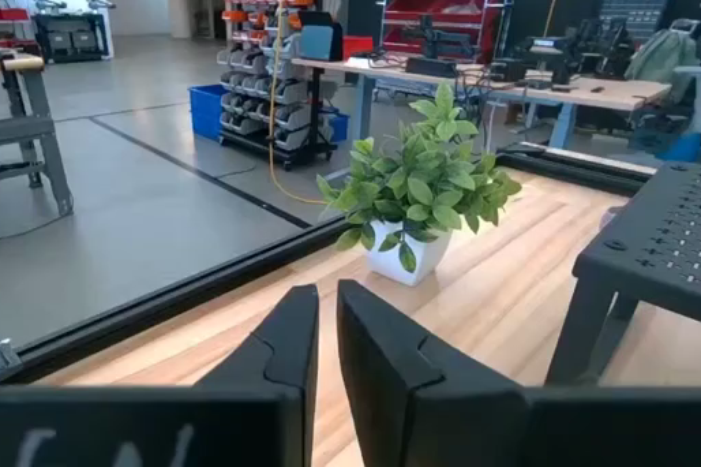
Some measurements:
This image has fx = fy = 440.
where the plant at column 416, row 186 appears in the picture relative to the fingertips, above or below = above
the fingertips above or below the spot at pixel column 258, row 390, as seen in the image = above
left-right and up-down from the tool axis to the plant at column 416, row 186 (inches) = 3.5 to the right, 1.3 down
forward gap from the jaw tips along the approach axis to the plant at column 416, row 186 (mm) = 238
